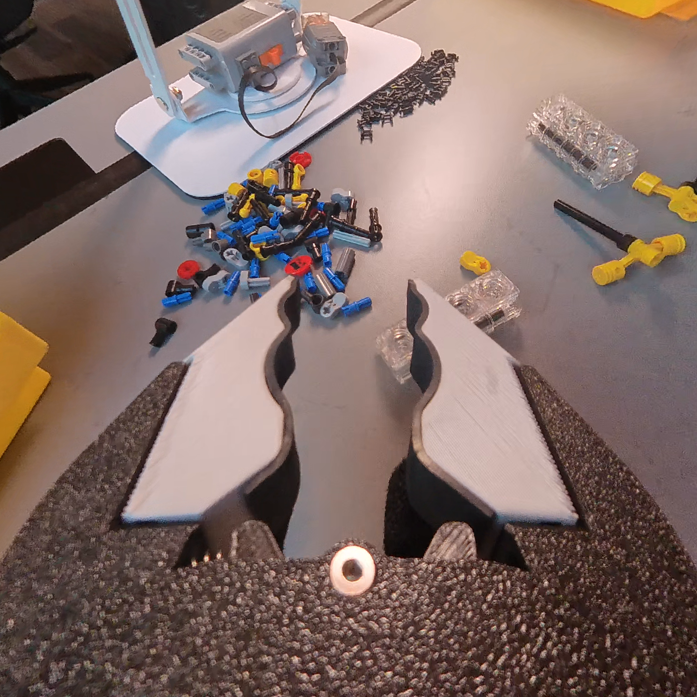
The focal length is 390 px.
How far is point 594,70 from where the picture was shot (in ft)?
0.840

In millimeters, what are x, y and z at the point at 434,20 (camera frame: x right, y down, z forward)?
(78, -293, 324)

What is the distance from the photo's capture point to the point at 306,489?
165mm

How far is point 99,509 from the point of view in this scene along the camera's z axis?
0.217 ft

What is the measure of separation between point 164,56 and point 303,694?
497 mm

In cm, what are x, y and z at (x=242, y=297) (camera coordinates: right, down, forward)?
(-5.8, -2.9, 21.7)

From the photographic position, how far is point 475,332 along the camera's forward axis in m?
0.105

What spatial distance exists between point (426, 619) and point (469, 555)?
0.042ft

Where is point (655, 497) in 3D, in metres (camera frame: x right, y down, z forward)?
(0.111, 0.053, 0.141)

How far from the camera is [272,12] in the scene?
279 mm

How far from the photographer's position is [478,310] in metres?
0.168

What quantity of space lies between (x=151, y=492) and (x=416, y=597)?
0.046 m

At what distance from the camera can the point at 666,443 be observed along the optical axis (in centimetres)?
14.8

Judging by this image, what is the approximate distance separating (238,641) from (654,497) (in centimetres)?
15.6

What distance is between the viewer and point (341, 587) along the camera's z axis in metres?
0.054

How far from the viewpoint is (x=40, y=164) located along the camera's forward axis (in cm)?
31.5

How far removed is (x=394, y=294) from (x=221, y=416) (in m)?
0.135

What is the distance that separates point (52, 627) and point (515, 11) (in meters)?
0.451
